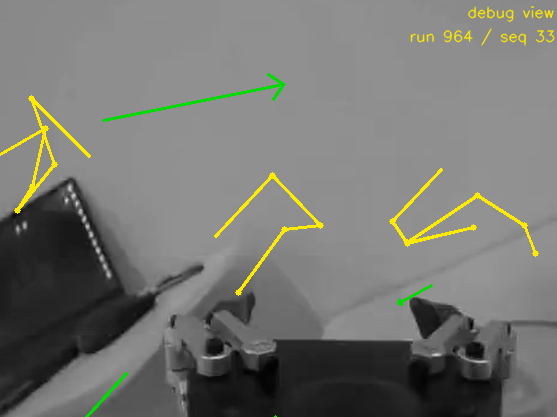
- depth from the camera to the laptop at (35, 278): 82 centimetres.
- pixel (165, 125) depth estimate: 72 centimetres.
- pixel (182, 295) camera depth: 55 centimetres.
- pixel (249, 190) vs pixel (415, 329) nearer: Pixel (415, 329).
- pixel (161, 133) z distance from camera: 72 centimetres.
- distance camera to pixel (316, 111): 64 centimetres.
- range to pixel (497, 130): 58 centimetres.
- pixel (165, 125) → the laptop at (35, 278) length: 41 centimetres.
